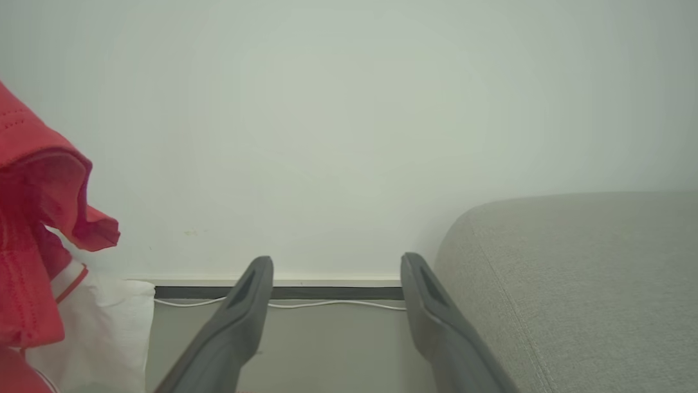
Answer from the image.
(1) Camera distance of pixel (215,68)?
Solution: approximately 60.3 cm
(2) Identify the one closer to the camera: pixel (576,239) or pixel (13,127).
Solution: pixel (13,127)
(3) the camera and pixel (260,362) less than 50 cm apart? Return a boolean.
Solution: false
(4) If I drew a straight line from pixel (311,143) to pixel (260,362), how long would it be?
Solution: approximately 48.4 cm
(5) Pixel (13,127) and pixel (576,239): distance?
Solution: approximately 48.2 cm
(6) Report the depth value at pixel (572,111).
Solution: approximately 59.9 cm
(7) Quick check: how far is pixel (572,111) from pixel (258,33)?
Solution: approximately 57.0 cm
